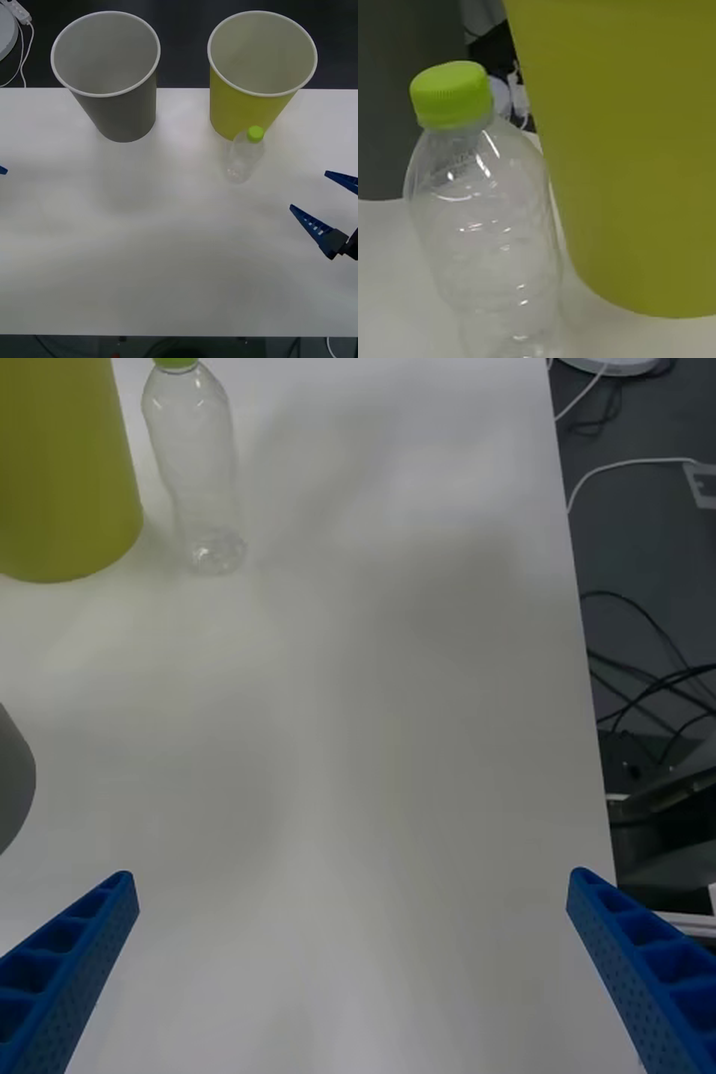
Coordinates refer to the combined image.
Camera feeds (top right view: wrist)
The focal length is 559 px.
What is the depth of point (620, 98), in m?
0.258
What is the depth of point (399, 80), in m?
0.446
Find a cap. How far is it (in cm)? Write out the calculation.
Pixel: (452, 95)
Edges: (413, 105), (490, 86)
Size in the image = sqrt((490 - 413)**2 + (105 - 86)**2) = 79 px
Actual size ~ 3.1 cm
Depth = focal length * actual size / size in the image = 559 * 3.1 / 79 = 21.9 cm
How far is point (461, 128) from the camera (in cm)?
21.7
